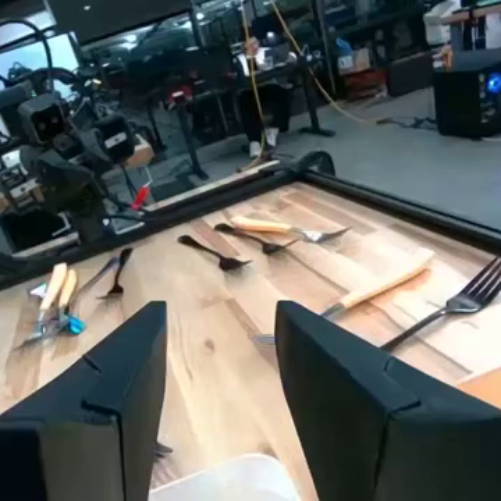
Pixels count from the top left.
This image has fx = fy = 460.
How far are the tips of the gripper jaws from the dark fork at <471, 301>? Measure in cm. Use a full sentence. The Euclidean distance from the gripper fingertips to the dark fork at <471, 301> is 30.8 centimeters.
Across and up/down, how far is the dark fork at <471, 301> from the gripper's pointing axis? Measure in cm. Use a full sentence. The alignment correction needed for the dark fork at <471, 301> in the gripper's frame is 20.2 centimeters right and 10.2 centimeters down.
